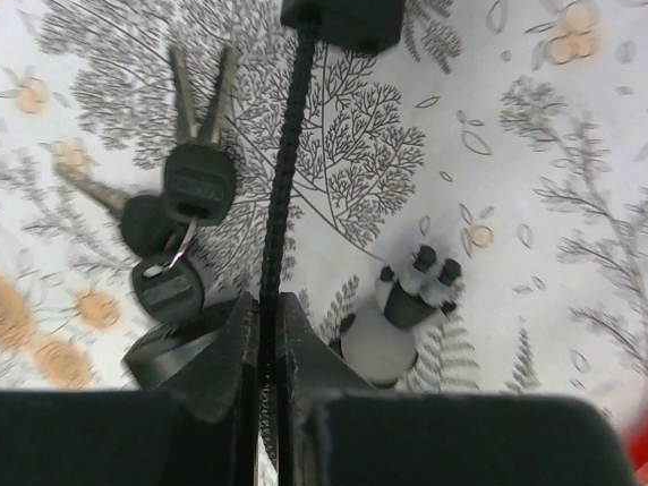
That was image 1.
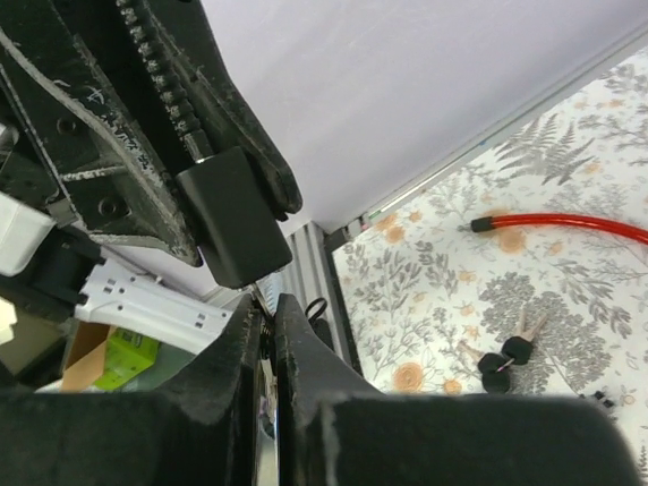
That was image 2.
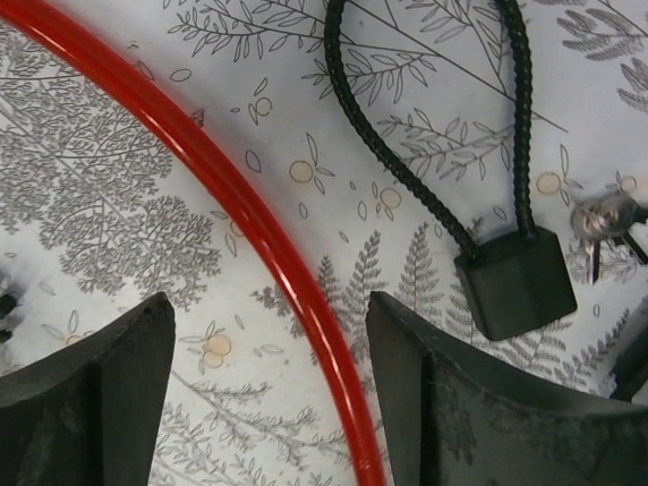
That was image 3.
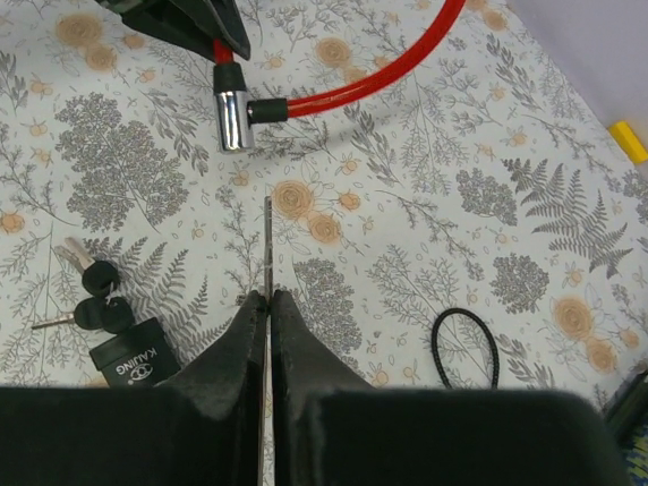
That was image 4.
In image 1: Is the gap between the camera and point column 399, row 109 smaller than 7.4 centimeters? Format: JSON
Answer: {"value": false}
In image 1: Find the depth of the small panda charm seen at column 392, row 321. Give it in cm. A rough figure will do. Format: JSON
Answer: {"value_cm": 18}
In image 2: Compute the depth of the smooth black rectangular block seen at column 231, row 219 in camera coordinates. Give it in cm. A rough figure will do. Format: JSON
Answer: {"value_cm": 12}
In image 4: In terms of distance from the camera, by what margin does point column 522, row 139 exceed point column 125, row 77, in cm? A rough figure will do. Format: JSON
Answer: {"value_cm": 8}
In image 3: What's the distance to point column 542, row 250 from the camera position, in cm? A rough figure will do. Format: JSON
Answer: {"value_cm": 18}
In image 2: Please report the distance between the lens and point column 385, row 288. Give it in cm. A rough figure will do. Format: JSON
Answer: {"value_cm": 69}
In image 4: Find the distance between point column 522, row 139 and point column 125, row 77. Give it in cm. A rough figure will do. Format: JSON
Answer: {"value_cm": 42}
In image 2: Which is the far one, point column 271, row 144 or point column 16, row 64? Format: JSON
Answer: {"value": "point column 16, row 64"}
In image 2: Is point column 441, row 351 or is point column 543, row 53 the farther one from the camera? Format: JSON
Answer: {"value": "point column 543, row 53"}
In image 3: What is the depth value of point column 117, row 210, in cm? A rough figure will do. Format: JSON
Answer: {"value_cm": 18}
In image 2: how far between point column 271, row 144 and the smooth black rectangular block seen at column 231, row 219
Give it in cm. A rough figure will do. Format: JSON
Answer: {"value_cm": 2}
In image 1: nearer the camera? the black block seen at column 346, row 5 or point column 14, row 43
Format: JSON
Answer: {"value": "black block seen at column 346, row 5"}
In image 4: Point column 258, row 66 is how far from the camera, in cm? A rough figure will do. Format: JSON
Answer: {"value_cm": 51}
